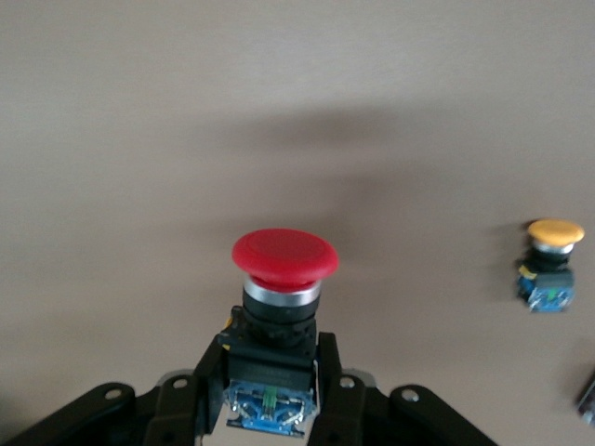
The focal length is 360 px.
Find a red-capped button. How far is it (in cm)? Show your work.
Location: (284, 260)
Endpoints: (234, 260), (337, 260)
Apparent size = 337 - 234 = 103 px
True size ≈ 3.9 cm
Distance from the camera = focal length · true size / apparent size = 360 · 3.9 / 103 = 13.6 cm
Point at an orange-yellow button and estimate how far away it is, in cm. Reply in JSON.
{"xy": [556, 232], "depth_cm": 30.4}
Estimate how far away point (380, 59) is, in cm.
29.0
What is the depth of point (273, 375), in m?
0.132
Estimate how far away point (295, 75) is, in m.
0.299
